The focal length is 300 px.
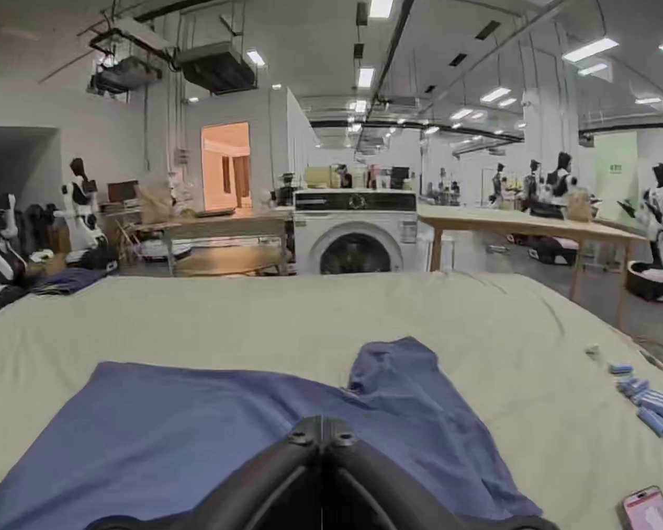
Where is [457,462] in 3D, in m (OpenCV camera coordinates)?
(0.141, 0.212, 0.258)

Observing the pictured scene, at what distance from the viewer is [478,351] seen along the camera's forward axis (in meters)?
0.497

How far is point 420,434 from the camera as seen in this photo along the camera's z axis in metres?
0.304

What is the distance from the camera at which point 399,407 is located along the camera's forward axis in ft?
1.140

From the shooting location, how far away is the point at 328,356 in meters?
0.503

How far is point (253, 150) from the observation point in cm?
585.6

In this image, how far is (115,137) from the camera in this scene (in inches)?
172.74

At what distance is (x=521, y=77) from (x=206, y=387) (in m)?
7.900

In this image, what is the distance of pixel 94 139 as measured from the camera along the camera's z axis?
3885 millimetres

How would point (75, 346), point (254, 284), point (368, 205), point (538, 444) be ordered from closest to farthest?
point (538, 444)
point (75, 346)
point (254, 284)
point (368, 205)

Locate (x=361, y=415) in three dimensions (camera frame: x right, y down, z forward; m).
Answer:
(0.039, 0.187, 0.338)

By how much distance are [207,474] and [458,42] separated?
30.360ft

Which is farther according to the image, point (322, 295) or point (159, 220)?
point (159, 220)

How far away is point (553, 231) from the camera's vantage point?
1.302 m

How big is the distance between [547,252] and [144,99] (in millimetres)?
7599

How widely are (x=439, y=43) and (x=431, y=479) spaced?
9109 millimetres

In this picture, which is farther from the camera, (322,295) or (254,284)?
(254,284)

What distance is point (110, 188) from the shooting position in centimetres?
410.9

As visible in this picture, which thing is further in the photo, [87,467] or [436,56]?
[436,56]

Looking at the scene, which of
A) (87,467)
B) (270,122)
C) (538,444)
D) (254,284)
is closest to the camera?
(87,467)

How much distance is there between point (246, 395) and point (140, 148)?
21.675ft

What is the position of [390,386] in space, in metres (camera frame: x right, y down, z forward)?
(0.082, 0.166, 0.382)

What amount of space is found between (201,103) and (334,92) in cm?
385.2
